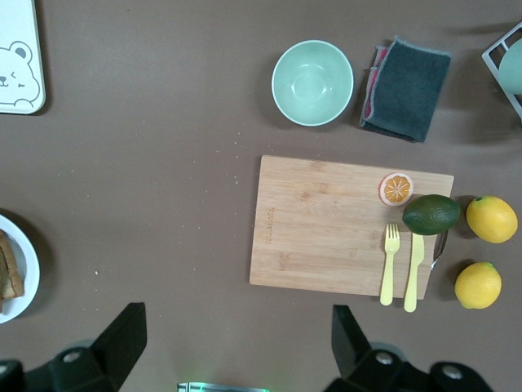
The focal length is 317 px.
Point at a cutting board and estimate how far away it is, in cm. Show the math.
Pixel: (326, 228)
Endpoints: (344, 293), (357, 164)
Size in pixels = sqrt((357 - 344)^2 + (293 - 164)^2) = 130 px
Actual size: about 23.9 cm
Depth = focal length * actual size / size in pixels = 317 * 23.9 / 130 = 58.3 cm
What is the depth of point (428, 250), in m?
0.563
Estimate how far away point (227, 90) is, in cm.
51.7
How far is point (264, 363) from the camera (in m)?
0.641
